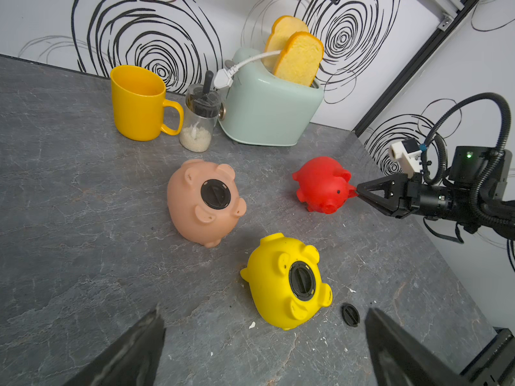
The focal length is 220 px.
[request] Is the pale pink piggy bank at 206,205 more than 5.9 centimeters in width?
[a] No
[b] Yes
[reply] [b]
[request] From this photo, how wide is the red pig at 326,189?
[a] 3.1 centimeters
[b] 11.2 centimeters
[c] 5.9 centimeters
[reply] [b]
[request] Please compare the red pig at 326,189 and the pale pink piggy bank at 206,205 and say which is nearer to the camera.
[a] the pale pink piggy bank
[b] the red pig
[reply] [a]
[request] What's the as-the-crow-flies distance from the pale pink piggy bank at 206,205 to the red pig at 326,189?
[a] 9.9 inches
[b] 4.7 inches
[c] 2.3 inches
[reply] [a]
